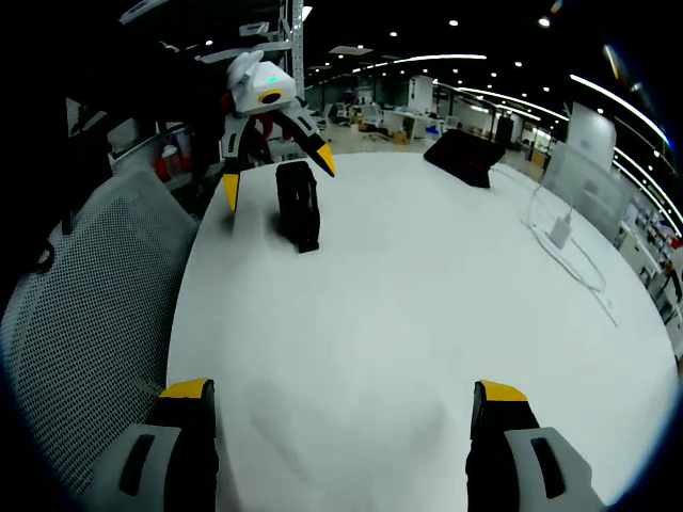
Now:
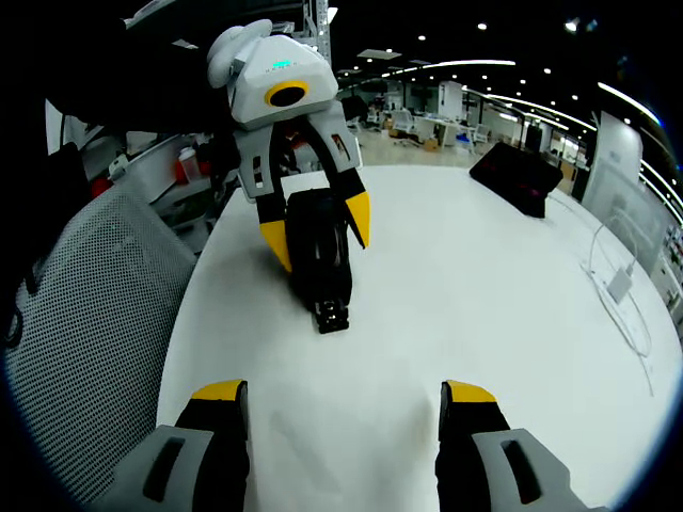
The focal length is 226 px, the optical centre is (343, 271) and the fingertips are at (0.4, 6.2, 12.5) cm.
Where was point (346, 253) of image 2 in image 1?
[315, 200]
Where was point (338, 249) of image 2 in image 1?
[310, 196]
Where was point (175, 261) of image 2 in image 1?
[182, 226]
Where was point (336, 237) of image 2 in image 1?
[309, 188]
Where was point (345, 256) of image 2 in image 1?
[315, 202]
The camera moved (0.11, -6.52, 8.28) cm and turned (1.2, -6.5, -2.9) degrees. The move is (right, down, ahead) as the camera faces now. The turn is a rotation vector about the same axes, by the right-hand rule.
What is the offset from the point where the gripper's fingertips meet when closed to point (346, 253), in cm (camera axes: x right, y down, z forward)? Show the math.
Match in image 1: (315, 200)
Lens distortion: too large to triangulate
Depth ≈ 17.2 cm
Right of the camera = (x − centre x) × depth ÷ focal length = (346 − 343) × 17.2 ÷ 226 = 0.2 cm
Down from the camera = (y − centre y) × depth ÷ focal length = (253 − 271) × 17.2 ÷ 226 = -1.4 cm
From the fingertips = (right, down, depth) − fingertips = (0.2, -1.4, 17.2) − (0.4, 6.2, 12.5) = (-0.2, -7.6, 4.7) cm
Is that point where the fingertips would close? no
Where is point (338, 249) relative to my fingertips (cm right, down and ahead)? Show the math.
Match in image 1: (310, 196)
Lens distortion: too large to triangulate
Depth ≈ 16.6 cm
Right of the camera = (x − centre x) × depth ÷ focal length = (338 − 343) × 16.6 ÷ 226 = -0.4 cm
Down from the camera = (y − centre y) × depth ÷ focal length = (249 − 271) × 16.6 ÷ 226 = -1.6 cm
From the fingertips = (right, down, depth) − fingertips = (-0.4, -1.6, 16.6) − (0.4, 6.2, 12.5) = (-0.8, -7.8, 4.1) cm
Is that point where the fingertips would close? no
